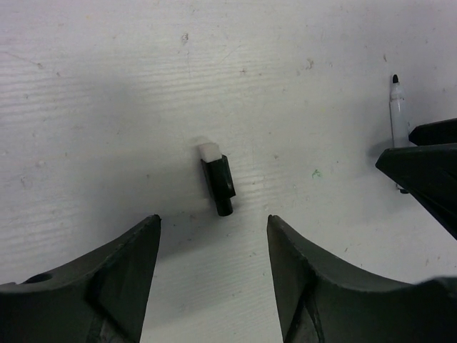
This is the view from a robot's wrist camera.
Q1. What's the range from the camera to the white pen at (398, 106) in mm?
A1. 195 millimeters

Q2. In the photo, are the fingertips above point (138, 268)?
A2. Yes

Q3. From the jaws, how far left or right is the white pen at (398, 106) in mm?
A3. Right 126 millimeters

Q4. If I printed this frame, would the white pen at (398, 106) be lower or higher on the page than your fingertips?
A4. Higher

